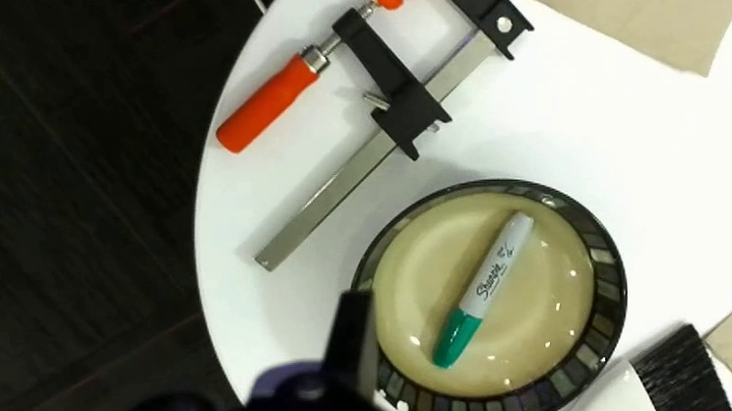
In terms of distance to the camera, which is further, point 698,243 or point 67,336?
point 67,336

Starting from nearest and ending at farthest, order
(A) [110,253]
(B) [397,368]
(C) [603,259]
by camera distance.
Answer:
(C) [603,259], (B) [397,368], (A) [110,253]

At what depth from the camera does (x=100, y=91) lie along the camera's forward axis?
3.969 ft

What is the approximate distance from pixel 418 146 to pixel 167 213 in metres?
0.85

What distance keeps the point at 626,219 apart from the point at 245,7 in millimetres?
812

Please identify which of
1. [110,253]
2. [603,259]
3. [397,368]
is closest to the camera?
[603,259]

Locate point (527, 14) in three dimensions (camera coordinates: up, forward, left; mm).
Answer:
(130, 490, -111)

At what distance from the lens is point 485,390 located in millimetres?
548

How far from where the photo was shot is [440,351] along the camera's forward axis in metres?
0.53

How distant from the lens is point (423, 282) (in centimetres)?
53.3

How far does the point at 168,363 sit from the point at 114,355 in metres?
0.10

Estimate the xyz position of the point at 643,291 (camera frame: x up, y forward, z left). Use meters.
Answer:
(-0.070, 0.565, -0.225)

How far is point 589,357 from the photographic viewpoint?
20.44 inches

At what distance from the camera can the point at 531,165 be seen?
527mm

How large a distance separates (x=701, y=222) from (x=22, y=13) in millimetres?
1046

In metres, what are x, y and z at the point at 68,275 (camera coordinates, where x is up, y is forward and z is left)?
(-0.124, 1.307, 0.514)

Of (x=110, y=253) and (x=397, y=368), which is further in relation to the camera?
(x=110, y=253)

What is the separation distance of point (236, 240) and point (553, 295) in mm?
242

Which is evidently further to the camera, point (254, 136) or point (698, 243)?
point (698, 243)

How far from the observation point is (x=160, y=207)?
4.189 feet

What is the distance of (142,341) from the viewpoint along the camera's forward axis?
1.36 meters

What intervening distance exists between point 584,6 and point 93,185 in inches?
38.71

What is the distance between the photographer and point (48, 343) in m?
1.35
